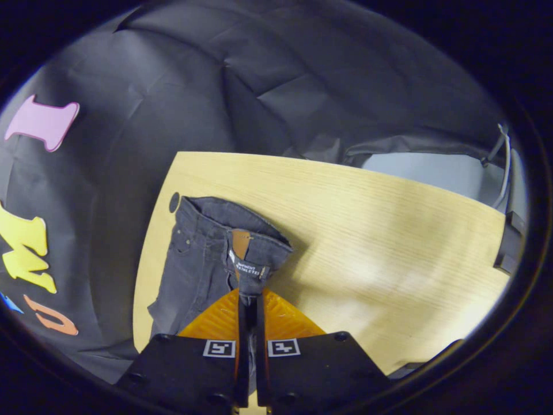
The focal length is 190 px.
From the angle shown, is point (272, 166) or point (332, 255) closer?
point (332, 255)

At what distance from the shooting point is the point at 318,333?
76 mm

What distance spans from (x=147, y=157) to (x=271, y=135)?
537 mm

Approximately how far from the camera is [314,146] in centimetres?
86.4

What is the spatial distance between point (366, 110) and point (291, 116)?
0.34 meters

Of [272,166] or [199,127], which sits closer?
[272,166]

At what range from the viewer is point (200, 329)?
2.82 inches

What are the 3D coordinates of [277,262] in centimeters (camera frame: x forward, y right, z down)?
(14.7, 0.2, 5.2)

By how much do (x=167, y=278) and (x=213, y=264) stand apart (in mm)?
171

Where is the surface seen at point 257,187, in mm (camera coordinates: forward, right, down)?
(256, -26, -33)

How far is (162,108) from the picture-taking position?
40.8 centimetres

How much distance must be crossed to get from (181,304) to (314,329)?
11.84 inches

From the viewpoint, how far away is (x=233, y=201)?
0.906 ft

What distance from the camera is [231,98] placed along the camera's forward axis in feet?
1.77

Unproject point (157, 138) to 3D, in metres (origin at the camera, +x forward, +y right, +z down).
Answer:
(0.440, -0.355, -0.250)

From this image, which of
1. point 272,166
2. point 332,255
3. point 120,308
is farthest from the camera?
point 120,308

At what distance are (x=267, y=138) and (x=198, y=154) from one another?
17.49 inches

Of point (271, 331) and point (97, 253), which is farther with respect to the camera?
point (97, 253)

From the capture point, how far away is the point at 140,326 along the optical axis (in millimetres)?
398

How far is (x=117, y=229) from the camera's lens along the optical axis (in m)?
0.41

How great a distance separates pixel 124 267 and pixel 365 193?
716 mm

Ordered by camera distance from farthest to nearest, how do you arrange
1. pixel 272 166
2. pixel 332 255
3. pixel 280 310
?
pixel 272 166 → pixel 332 255 → pixel 280 310

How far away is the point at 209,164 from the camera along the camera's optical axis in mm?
352
